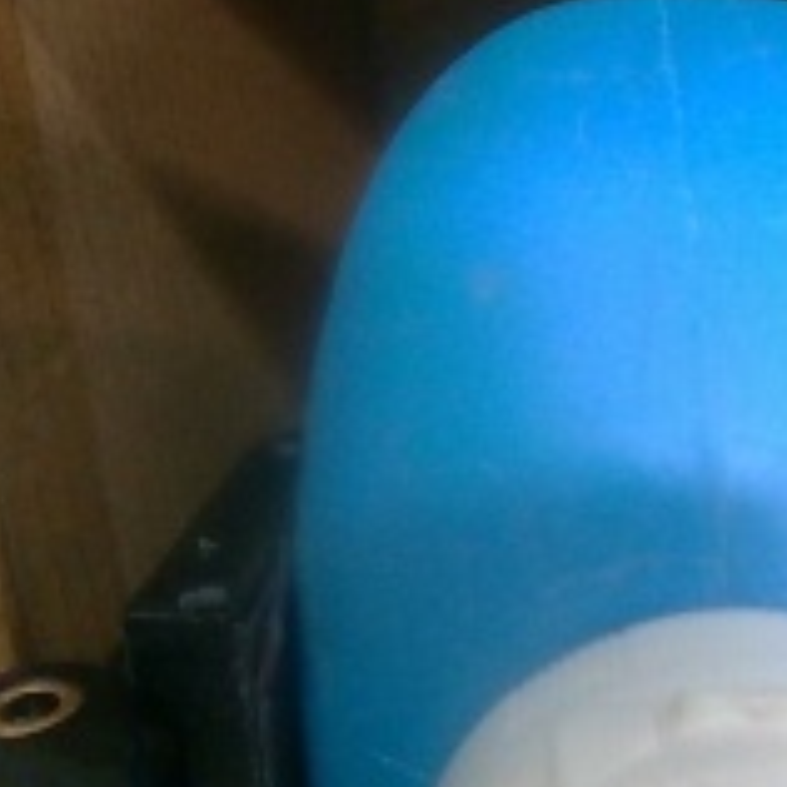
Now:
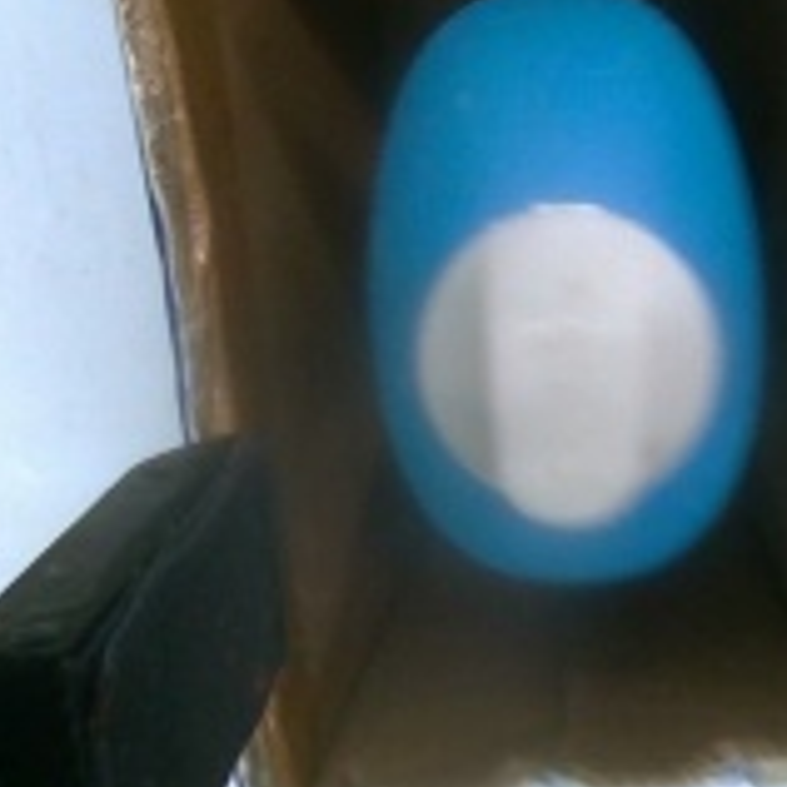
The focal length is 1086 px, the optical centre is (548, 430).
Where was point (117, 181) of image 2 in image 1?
hidden
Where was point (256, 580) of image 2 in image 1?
on the gripper
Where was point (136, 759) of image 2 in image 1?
on the gripper
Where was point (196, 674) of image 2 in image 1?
on the gripper
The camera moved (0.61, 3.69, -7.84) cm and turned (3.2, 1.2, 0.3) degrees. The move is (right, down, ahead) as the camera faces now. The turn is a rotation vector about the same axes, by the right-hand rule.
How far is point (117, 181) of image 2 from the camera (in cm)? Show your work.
Same point in image 1: hidden, so can't triangulate
Depth ~ 31.3 cm
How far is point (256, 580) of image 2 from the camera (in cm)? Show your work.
Same point in image 1: it moves with the camera, so can't triangulate
Depth ~ 9.5 cm
